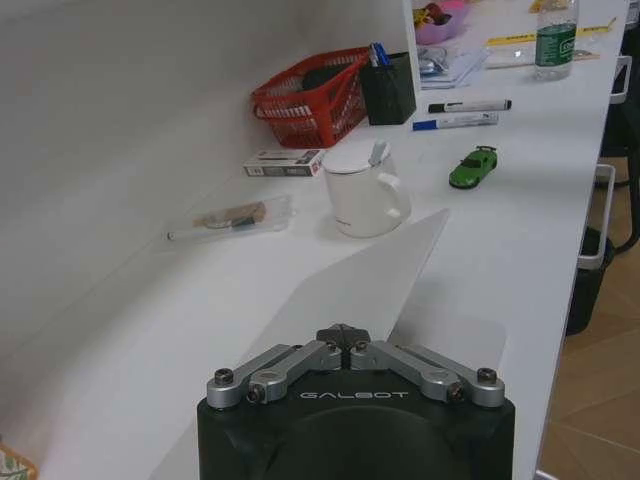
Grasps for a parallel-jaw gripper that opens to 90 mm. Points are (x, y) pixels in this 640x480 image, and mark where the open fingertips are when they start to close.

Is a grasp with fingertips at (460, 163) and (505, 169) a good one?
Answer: Yes

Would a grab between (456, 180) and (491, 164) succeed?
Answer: No

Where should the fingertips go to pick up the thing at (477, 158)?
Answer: [[447, 169], [498, 179]]

